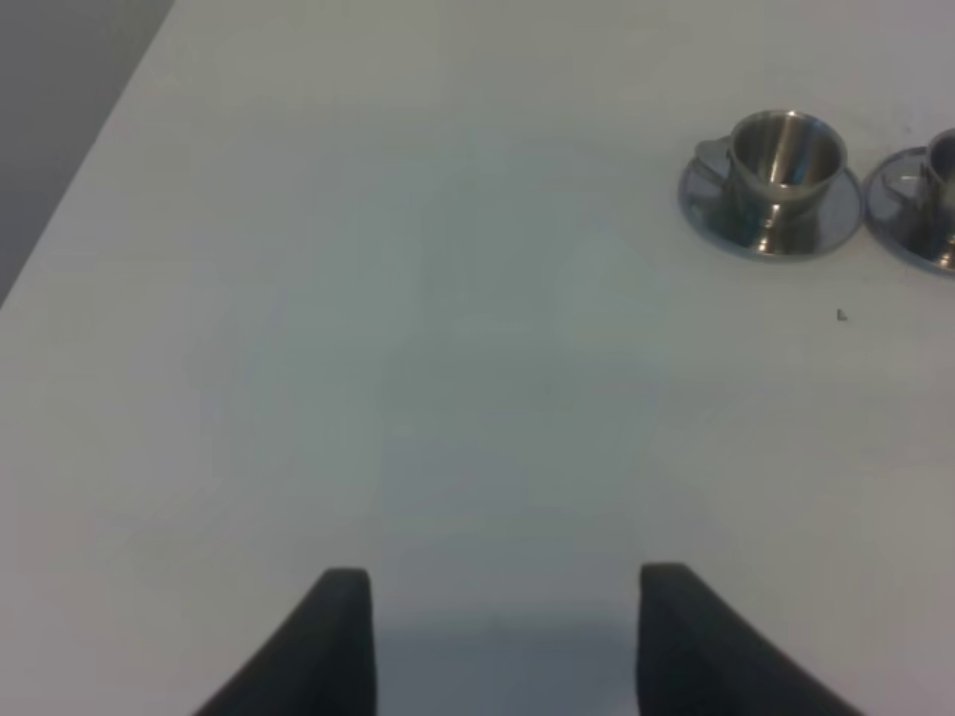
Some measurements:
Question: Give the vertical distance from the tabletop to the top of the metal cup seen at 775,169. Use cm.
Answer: It reaches 3.2 centimeters.

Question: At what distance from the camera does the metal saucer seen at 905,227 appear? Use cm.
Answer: The depth is 37.3 centimeters.

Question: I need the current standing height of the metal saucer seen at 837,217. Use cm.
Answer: Its top is 1.5 centimeters up.

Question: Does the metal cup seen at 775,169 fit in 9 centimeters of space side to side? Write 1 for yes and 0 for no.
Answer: 1

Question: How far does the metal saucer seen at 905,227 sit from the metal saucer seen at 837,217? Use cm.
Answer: It comes to 2.6 centimeters.

